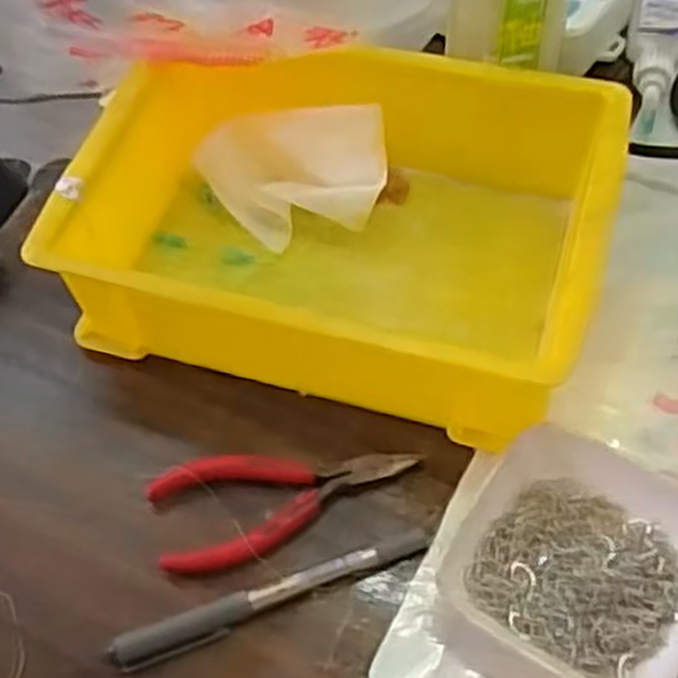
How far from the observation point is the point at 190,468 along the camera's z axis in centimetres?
40.3

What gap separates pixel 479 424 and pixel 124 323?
0.566 feet

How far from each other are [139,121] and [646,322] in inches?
10.56

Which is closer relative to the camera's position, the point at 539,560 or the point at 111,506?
the point at 539,560

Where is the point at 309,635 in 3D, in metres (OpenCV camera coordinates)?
(-0.012, 0.120, 0.366)

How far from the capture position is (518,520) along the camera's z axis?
37.9 cm

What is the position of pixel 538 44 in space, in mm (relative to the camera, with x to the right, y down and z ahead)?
(98, -145, 455)

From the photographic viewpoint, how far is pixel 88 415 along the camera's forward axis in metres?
0.438

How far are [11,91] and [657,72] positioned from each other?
1.283 feet

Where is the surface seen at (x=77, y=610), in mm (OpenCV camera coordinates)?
(-111, 115, 382)

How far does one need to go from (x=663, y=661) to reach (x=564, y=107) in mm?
258

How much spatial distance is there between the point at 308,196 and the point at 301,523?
174mm

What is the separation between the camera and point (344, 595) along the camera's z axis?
0.371 m

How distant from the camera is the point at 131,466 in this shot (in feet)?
1.382

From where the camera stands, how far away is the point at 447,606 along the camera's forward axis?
366mm

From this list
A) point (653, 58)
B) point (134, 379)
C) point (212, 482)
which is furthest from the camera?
point (653, 58)

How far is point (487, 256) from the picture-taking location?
18.94 inches

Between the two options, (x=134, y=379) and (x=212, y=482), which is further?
(x=134, y=379)

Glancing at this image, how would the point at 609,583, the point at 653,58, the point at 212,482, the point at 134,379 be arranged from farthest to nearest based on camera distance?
the point at 653,58
the point at 134,379
the point at 212,482
the point at 609,583

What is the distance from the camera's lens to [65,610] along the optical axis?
38.2 centimetres

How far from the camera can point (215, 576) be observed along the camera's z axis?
1.263ft

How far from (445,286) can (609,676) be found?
8.06 inches

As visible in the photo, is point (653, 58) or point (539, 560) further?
point (653, 58)
